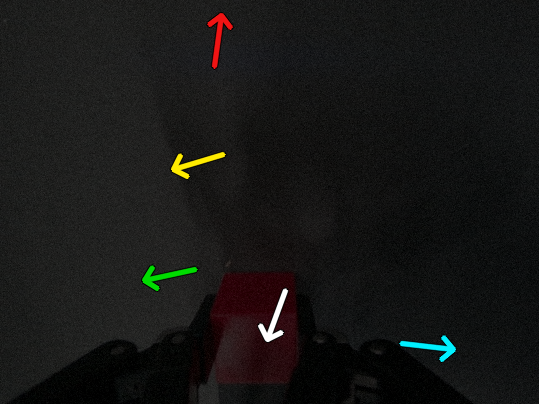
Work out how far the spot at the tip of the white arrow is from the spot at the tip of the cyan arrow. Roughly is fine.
0.11 m
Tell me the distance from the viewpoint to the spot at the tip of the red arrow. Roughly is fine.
0.11 m
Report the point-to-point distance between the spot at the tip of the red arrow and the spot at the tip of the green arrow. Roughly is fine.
0.13 m
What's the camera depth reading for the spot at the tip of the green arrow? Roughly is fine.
0.18 m
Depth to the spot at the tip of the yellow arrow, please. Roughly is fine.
0.14 m
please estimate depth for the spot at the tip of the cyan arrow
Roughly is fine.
0.17 m
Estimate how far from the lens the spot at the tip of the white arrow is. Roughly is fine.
0.13 m
